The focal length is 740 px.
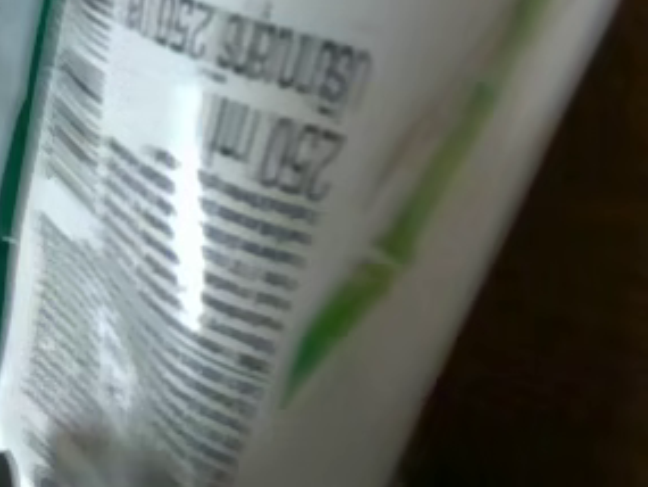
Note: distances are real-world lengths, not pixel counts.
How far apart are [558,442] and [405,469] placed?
0.02 metres

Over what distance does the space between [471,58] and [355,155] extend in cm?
1.1

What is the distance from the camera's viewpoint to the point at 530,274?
9.5 cm

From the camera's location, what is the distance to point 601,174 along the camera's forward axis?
91 mm

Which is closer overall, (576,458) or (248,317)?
(248,317)

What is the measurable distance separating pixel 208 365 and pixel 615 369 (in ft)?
0.17

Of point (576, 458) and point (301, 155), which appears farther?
point (576, 458)

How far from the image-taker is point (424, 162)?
0.196ft

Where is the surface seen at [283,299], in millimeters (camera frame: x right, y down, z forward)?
(-4, 5, 63)

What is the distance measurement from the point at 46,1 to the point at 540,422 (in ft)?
0.28

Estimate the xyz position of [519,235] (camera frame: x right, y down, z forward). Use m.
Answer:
(0.023, -0.001, 0.095)

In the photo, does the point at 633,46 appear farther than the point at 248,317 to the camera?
Yes

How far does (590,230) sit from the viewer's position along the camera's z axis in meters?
0.09

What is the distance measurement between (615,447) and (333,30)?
6.4 centimetres

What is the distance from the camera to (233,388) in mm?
67

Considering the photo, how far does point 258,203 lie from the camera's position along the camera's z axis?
6.0 centimetres

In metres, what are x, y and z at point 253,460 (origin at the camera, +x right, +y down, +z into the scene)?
(-0.007, 0.020, 0.070)

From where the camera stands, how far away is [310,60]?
0.06 metres

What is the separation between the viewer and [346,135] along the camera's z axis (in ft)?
0.19

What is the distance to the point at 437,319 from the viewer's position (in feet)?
0.23

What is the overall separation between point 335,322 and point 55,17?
6.5 centimetres
